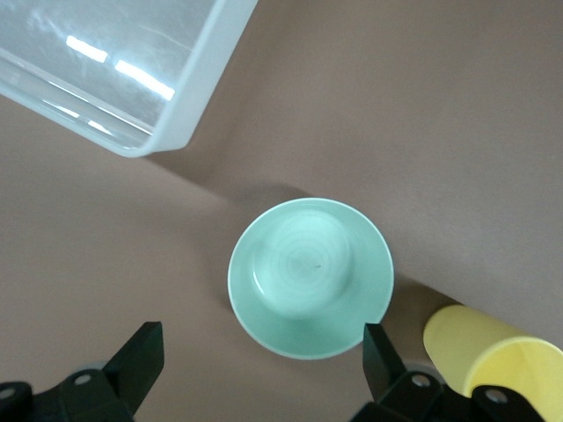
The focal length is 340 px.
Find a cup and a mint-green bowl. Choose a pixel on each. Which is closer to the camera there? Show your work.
Cup: pixel (476, 351), depth ≈ 23.0 cm
Mint-green bowl: pixel (311, 264), depth ≈ 28.6 cm
Compare the depths: 23.0 < 28.6
Answer: cup
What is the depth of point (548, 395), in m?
0.244
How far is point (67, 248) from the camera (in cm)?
27.3
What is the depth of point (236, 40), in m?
0.250
